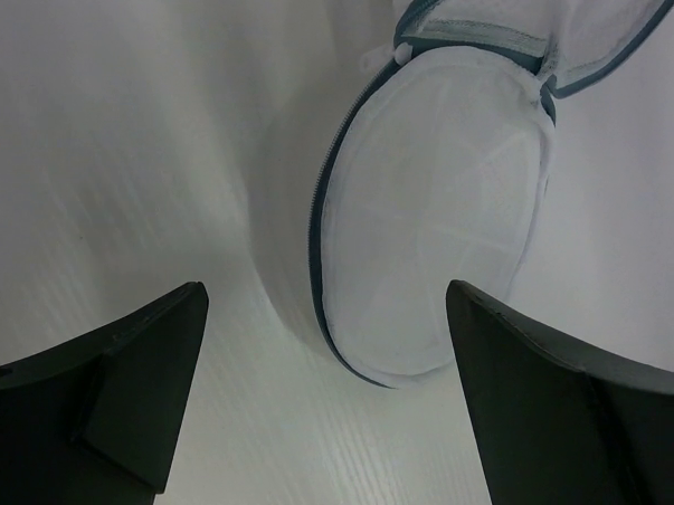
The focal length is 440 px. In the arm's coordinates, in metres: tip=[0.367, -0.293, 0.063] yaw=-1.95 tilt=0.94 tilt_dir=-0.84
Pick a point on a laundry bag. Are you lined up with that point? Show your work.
Laundry bag: at (429, 192)
Going straight down, the gripper lands at: (270, 276)
Gap right in the picture ≈ 0.076 m
Gap up in the picture ≈ 0.037 m
Picture right, in the arm's axes = (cos(yaw), sin(yaw)) = (cos(-1.95), sin(-1.95)) = (-0.370, -0.929)
Picture up, in the arm's axes = (-sin(yaw), cos(yaw)) = (0.929, -0.370)
Move = gap right * picture right + gap up * picture up = 0.076 * (-0.370, -0.929) + 0.037 * (0.929, -0.370) = (0.006, -0.084) m
Target = tip + move = (0.367, -0.293) + (0.006, -0.084) = (0.373, -0.377) m
Length of the move = sqrt(0.006^2 + (-0.084)^2) = 0.084 m
Lined up (within 0.02 m)? 0.084 >= 0.02, so no
